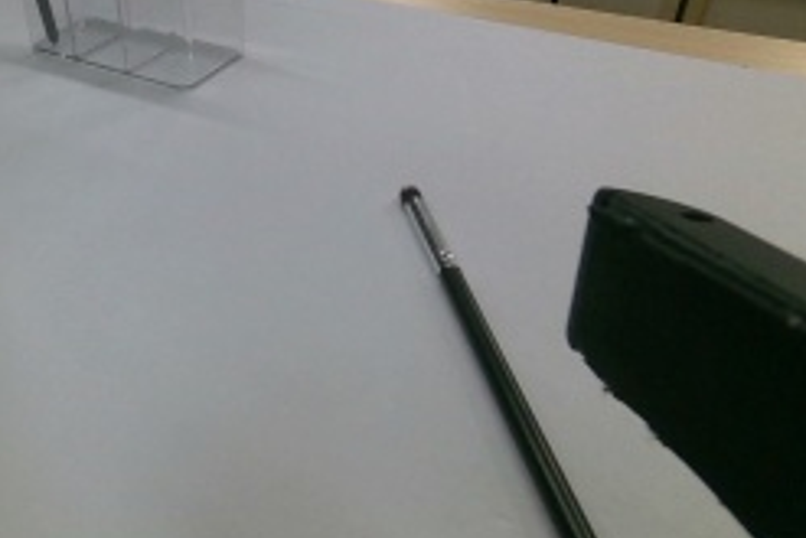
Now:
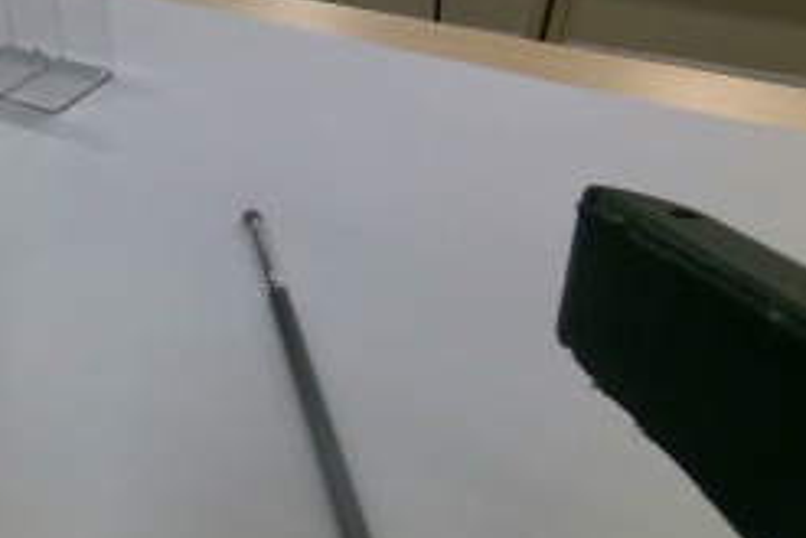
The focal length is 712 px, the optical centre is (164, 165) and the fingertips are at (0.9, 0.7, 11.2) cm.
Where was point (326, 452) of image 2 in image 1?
[530, 442]
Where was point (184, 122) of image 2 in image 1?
[322, 100]
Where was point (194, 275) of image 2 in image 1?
[350, 251]
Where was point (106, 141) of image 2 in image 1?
[242, 118]
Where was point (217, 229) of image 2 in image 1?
[370, 206]
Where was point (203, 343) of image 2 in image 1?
[369, 321]
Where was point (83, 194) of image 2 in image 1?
[222, 169]
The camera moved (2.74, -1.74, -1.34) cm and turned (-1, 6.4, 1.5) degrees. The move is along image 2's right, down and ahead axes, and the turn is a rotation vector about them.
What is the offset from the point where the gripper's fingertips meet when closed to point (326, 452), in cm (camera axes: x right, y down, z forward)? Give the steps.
Same point in image 1: (530, 442)
Lens distortion: small
With the camera's turn undone = (530, 442) rotated by (1, -6.4, -1.5) degrees = (439, 407)
Parallax in x = 439 − 326 = 113 px
Pixels from centre = 439 − 164 = 275 px
Depth = (focal length × move right − pixels from centre × move ahead) ÷ parallax = (712 × 2.74 − 275 × (-1.34)) ÷ 113 = (1950.88 − (-368.5)) ÷ 113 = 2319.38 ÷ 113 = 20.5 cm
Right of the camera = (x − centre x) × depth ÷ focal length = (326 − 164) × 20.5 ÷ 712 = 4.7 cm
Down from the camera = (y − centre y) × depth ÷ focal length = (452 − 165) × 20.5 ÷ 712 = 8.3 cm
Offset = (right, down, depth) − fingertips = (4.7, 8.3, 20.5) − (0.9, 0.7, 11.2) = (3.8, 7.6, 9.3) cm
Between the fingers? no
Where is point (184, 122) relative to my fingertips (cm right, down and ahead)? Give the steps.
Same point in image 1: (322, 100)
Lens distortion: small
With the camera's turn undone = (322, 100) rotated by (1, -6.4, -1.5) degrees = (239, 86)
Parallax in x = 239 − 184 = 55 px
Pixels from centre = 239 − 164 = 75 px
Depth = (focal length × move right − pixels from centre × move ahead) ÷ parallax = (712 × 2.74 − 75 × (-1.34)) ÷ 55 = (1950.88 − (-100.5)) ÷ 55 = 2051.38 ÷ 55 = 37.3 cm
Right of the camera = (x − centre x) × depth ÷ focal length = (184 − 164) × 37.3 ÷ 712 = 1.0 cm
Down from the camera = (y − centre y) × depth ÷ focal length = (122 − 165) × 37.3 ÷ 712 = -2.3 cm
Offset = (right, down, depth) − fingertips = (1.0, -2.3, 37.3) − (0.9, 0.7, 11.2) = (0.1, -3.0, 26.1) cm
Between the fingers? no
